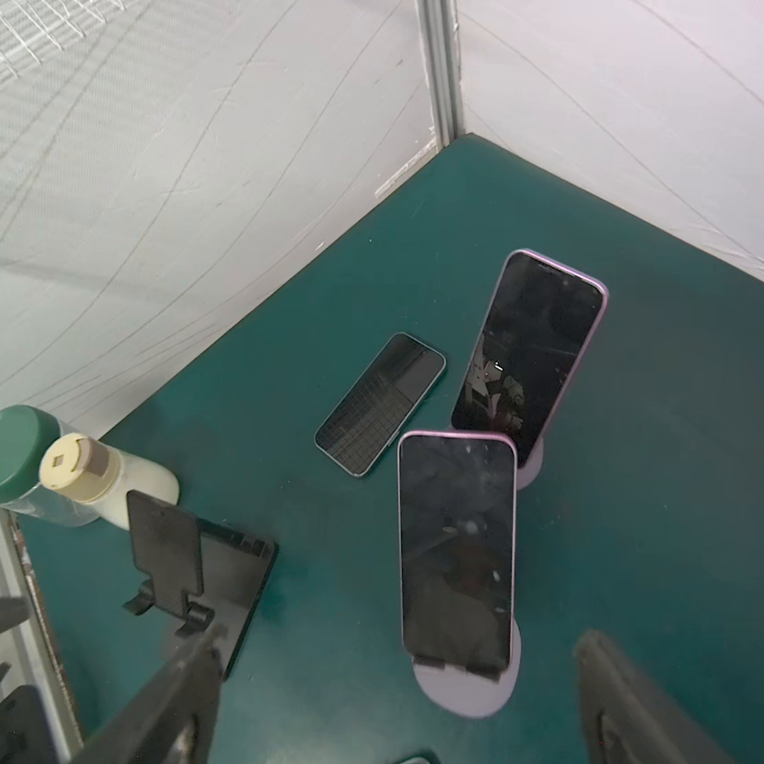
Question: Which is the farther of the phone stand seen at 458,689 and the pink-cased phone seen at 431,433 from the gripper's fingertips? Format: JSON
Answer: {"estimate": "phone stand"}

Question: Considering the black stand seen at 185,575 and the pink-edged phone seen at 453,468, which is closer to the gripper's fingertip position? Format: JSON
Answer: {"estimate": "pink-edged phone"}

